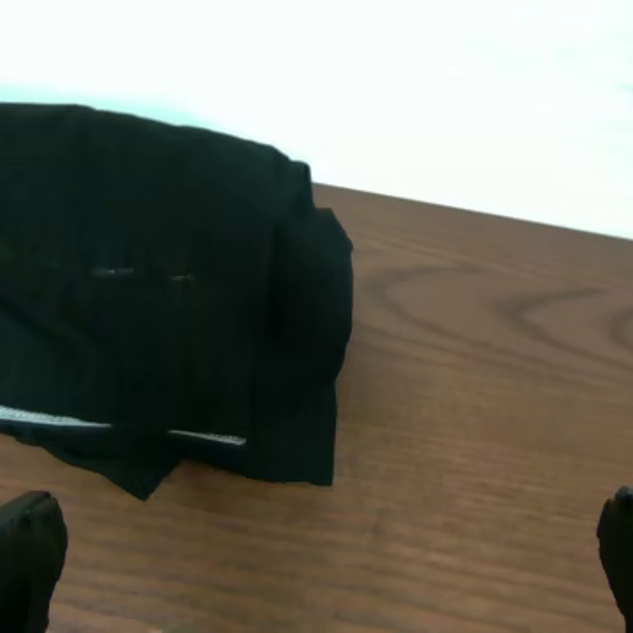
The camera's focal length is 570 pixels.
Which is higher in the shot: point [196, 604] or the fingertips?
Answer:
The fingertips
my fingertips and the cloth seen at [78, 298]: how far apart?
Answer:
Roughly 30.0 cm
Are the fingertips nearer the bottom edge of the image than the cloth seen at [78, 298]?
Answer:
Yes
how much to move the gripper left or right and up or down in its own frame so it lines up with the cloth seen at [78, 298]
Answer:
15.7 cm left, 7.0 cm down
